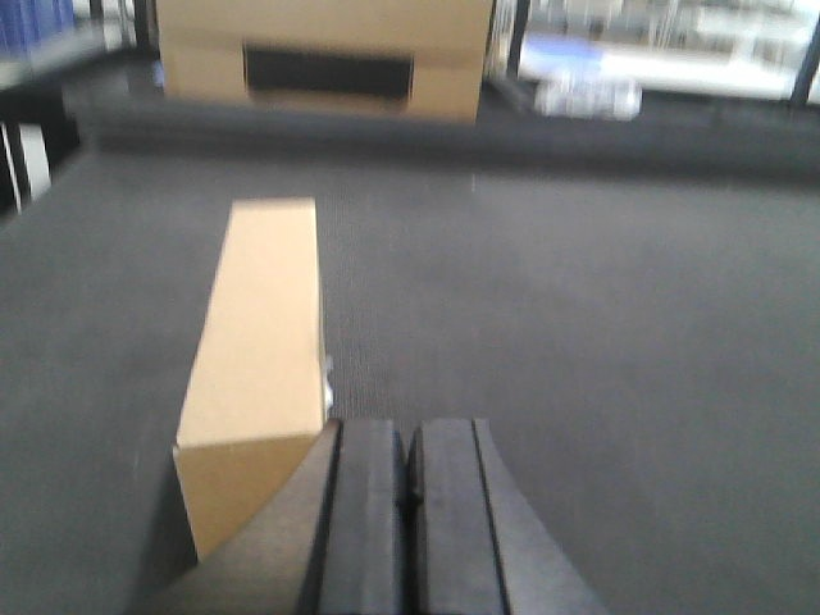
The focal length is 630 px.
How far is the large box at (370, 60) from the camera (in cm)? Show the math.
Actual size ≈ 47.0 cm
Edge pixels: (163, 60), (483, 60)
Size in the image = 483 - 163 = 320 px
Depth = focal length * actual size / size in the image = 630 * 47.0 / 320 = 92.5 cm
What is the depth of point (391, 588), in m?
0.08
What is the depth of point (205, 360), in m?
0.27
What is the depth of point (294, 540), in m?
0.08
